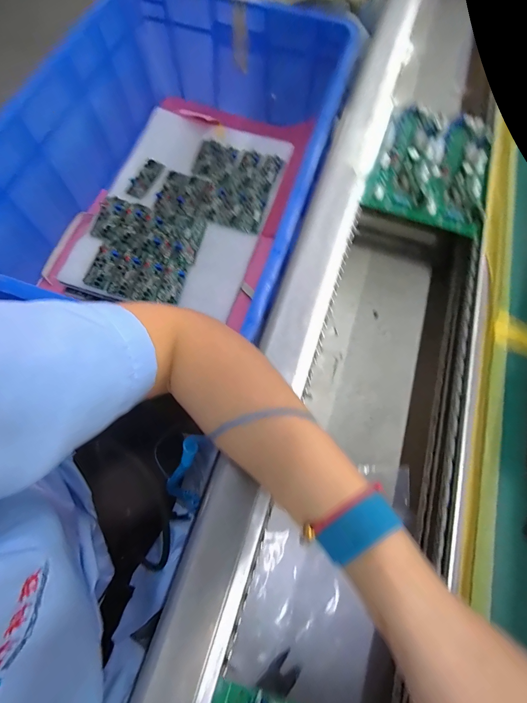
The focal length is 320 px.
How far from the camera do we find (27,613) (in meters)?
0.152

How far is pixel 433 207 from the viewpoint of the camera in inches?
14.01

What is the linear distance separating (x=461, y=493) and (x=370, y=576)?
13.8 centimetres

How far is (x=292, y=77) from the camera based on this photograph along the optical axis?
0.627 m

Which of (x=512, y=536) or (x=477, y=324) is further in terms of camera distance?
(x=477, y=324)

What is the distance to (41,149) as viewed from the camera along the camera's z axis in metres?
0.491

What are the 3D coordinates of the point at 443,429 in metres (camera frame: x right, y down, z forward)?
(0.165, 0.071, 0.291)

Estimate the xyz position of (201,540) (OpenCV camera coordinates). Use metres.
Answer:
(-0.045, 0.136, 0.229)

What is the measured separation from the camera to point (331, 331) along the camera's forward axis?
0.411 metres

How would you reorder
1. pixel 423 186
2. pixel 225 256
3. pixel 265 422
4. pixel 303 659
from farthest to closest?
1. pixel 225 256
2. pixel 423 186
3. pixel 303 659
4. pixel 265 422

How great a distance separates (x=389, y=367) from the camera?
40.1 cm

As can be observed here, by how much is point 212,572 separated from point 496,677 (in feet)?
0.529

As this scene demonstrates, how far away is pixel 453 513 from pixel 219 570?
0.181 meters

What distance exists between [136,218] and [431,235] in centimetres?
46.8

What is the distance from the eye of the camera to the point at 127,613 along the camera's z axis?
0.307m

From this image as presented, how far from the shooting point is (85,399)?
0.572 ft

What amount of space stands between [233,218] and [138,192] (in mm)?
177

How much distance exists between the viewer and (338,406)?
0.383 m

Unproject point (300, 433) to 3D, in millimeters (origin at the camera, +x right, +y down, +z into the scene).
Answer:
(22, 48, 188)

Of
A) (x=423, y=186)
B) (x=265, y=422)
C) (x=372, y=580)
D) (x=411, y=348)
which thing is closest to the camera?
(x=372, y=580)

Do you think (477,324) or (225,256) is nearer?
(477,324)

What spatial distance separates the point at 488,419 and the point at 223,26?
0.800 metres

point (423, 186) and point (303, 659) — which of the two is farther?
point (423, 186)
